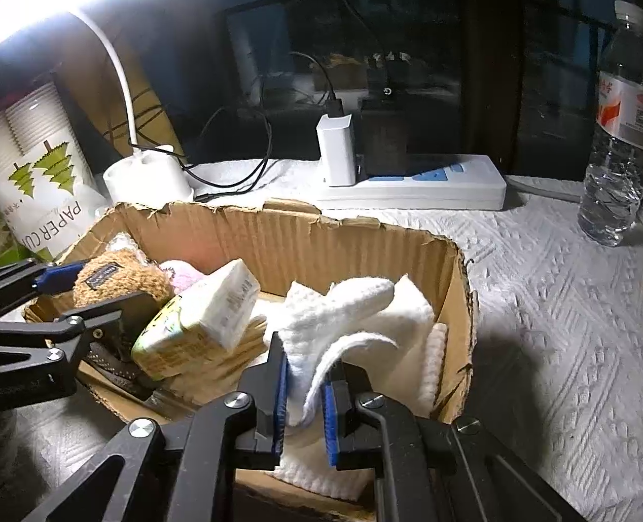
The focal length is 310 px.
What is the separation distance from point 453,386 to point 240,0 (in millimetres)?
415

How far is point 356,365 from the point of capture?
10.0 cm

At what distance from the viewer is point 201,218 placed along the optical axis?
200mm

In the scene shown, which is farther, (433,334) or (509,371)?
(509,371)

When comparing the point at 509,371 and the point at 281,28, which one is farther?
the point at 281,28

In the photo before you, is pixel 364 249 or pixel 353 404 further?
pixel 364 249

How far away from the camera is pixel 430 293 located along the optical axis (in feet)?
0.54

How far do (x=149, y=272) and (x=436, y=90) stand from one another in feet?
1.17

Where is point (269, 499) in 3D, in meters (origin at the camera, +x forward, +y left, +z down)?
(0.072, 0.014, 0.071)

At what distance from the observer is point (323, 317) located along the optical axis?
10.0cm

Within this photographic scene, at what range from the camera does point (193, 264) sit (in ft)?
0.76

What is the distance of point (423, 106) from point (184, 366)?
0.37 metres

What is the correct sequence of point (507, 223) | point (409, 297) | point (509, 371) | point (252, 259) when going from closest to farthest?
point (409, 297)
point (509, 371)
point (252, 259)
point (507, 223)

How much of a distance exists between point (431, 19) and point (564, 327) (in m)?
0.34

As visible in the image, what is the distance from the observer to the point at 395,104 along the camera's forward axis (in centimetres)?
24.2

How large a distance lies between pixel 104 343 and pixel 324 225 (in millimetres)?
147

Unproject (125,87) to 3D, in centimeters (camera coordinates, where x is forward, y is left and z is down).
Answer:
(23.5, 19.7, -17.7)

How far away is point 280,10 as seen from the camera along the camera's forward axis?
0.899 ft

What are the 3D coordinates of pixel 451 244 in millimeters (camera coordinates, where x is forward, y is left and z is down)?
(144, -64, -8)

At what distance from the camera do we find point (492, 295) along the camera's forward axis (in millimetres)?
195

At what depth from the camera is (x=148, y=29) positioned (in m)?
0.28

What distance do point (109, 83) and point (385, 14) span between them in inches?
15.01

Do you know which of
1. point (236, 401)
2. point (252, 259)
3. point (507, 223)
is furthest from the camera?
point (507, 223)
